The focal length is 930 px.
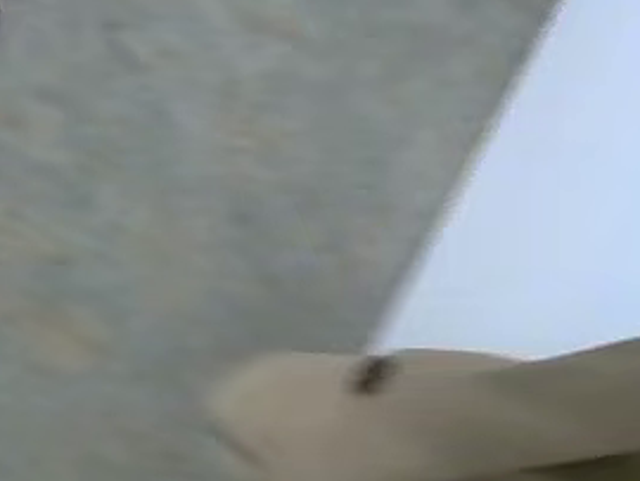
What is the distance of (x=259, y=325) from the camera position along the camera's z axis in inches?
20.27

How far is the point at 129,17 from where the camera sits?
486 mm

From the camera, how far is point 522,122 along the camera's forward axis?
48.4 centimetres

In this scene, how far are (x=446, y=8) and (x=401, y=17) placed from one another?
30 mm

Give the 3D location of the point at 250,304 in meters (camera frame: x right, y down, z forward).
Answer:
(-0.039, 0.035, 0.513)

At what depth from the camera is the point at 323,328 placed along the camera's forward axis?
0.528 meters

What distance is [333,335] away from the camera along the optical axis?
0.531 metres

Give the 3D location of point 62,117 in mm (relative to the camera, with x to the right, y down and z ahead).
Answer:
(-132, -63, 475)

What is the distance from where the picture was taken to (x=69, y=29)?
47.5 centimetres

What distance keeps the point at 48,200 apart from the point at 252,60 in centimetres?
13.4

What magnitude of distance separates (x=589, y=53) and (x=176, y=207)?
227mm

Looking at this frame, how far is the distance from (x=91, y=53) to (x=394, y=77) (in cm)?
17.3

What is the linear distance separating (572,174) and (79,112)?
24.7 cm

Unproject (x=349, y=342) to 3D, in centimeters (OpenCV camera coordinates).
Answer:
(1.7, 5.8, 53.5)

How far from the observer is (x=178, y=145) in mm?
497

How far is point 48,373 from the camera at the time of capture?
0.476 metres

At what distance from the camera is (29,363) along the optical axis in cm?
47.2

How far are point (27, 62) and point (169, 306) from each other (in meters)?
0.146
